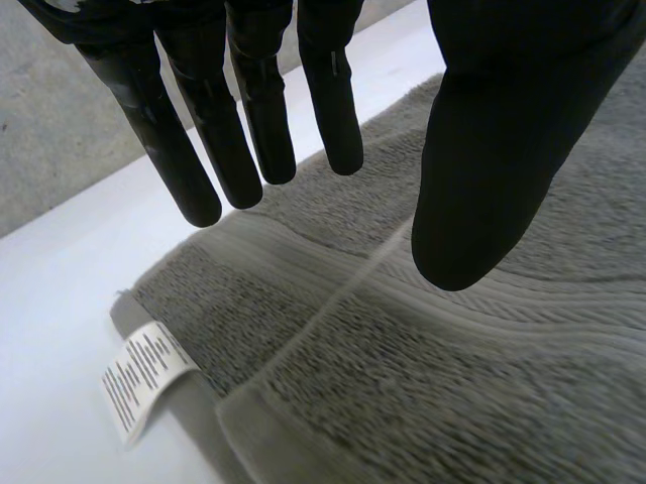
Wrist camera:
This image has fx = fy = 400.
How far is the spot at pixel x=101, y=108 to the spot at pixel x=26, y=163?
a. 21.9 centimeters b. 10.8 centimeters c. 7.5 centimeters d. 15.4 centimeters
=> b
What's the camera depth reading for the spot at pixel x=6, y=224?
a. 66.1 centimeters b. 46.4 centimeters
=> b
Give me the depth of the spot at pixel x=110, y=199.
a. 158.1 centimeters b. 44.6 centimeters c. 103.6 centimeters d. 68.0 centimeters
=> b
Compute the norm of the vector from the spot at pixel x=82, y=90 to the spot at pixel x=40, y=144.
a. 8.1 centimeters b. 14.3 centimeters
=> a
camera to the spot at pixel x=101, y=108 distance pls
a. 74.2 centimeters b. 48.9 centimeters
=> b
